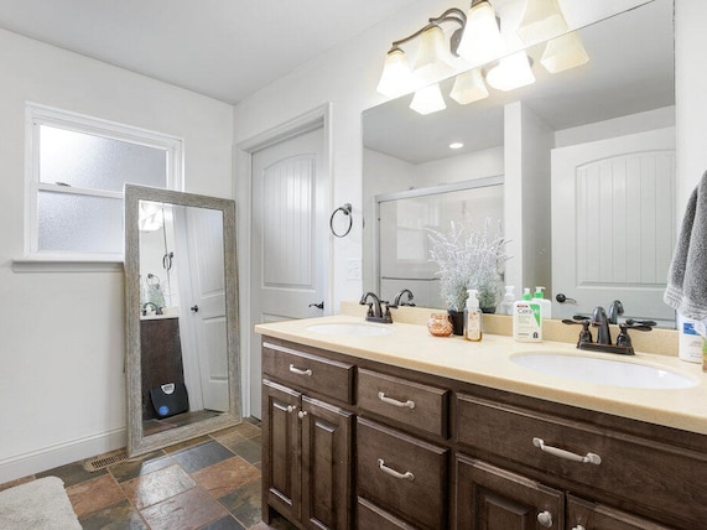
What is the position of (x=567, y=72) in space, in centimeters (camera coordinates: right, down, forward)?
(81, -73, 146)

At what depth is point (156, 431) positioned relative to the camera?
2447mm

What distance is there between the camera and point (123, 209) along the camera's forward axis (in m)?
2.52

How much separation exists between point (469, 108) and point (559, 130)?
405mm

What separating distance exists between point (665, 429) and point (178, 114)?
3.12m

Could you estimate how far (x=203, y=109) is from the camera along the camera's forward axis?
9.47 feet

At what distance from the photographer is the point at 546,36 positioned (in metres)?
1.47

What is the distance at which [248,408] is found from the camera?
2.93m

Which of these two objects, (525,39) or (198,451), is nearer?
(525,39)

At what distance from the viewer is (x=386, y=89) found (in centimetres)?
187

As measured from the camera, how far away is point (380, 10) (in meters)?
1.95

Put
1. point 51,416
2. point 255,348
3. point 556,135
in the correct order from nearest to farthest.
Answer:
1. point 556,135
2. point 51,416
3. point 255,348

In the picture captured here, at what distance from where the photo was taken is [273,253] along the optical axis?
282 centimetres

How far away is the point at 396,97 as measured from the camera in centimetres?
195

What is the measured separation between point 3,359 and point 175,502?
50.3 inches

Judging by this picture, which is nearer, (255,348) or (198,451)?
(198,451)

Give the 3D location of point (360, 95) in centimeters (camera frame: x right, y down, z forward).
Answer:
(4, -96, 212)

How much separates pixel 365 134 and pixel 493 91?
699 mm

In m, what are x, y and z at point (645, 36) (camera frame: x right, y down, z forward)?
(0.99, -0.77, 1.31)

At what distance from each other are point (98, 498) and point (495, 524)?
198 cm

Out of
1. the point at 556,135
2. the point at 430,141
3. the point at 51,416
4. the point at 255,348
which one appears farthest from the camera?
the point at 255,348

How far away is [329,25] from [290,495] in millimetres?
2365
